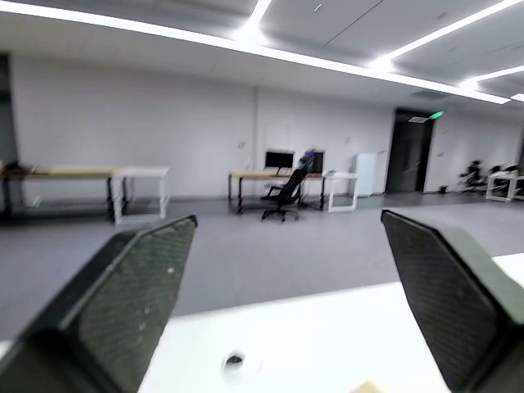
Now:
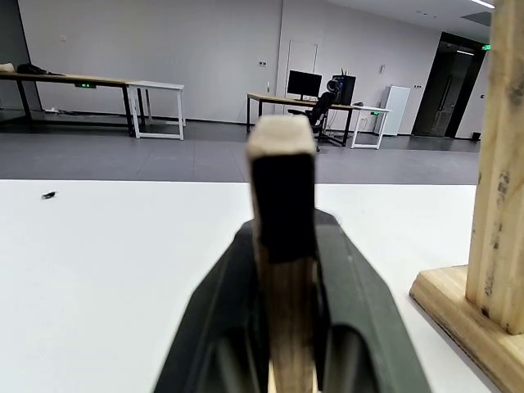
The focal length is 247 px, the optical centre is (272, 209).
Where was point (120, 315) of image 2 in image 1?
out of view
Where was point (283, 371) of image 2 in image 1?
out of view
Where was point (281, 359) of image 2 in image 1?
out of view
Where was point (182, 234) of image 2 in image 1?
out of view
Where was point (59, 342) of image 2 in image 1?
out of view
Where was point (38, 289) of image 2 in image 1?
out of view
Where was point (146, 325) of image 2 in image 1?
out of view
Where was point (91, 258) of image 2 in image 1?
out of view
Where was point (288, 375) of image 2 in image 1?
out of view
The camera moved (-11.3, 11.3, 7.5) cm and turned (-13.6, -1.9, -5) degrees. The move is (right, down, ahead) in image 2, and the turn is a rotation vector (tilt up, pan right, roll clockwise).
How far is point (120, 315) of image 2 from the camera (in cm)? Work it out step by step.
In image 1: out of view, so can't triangulate
Depth ~ 17.2 cm
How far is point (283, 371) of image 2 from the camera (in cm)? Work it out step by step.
In image 1: out of view, so can't triangulate
Depth ~ 8.2 cm
